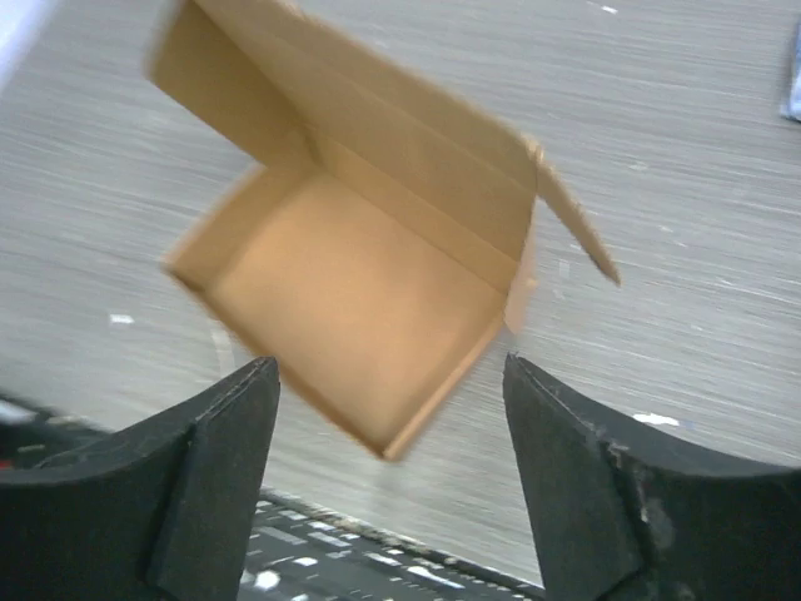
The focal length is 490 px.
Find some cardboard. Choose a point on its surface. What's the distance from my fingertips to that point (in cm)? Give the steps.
Where the fingertips would meet: at (386, 365), depth ≈ 14.9 cm
Cardboard: at (368, 257), depth ≈ 48.4 cm
Ahead = object depth − fingertip depth = 48.4 − 14.9 = 33.5 cm
Right of the fingertips ≈ -2.3 cm
Down from the fingertips ≈ -6.6 cm
Distance = √(ahead² + right² + down²) = √(33.5² + (-2.3)² + (-6.6)²) = 34.2 cm
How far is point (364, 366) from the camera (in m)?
0.448
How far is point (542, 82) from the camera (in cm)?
53.4
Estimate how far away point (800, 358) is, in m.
0.411
